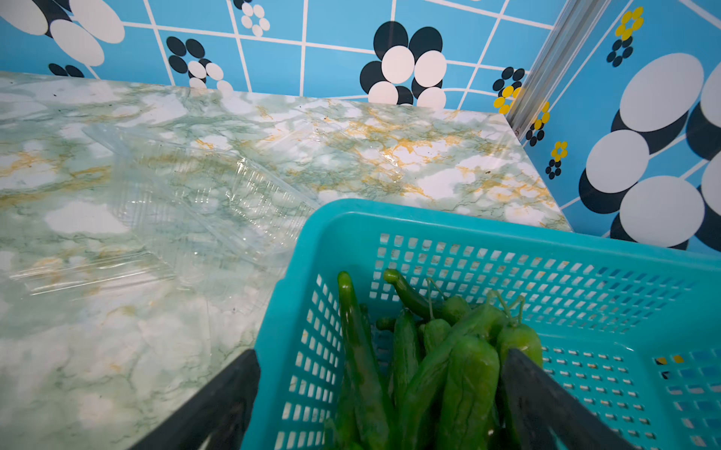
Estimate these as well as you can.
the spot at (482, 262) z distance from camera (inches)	7.5
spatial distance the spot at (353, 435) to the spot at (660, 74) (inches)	18.5
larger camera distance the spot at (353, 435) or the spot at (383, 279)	spot at (383, 279)
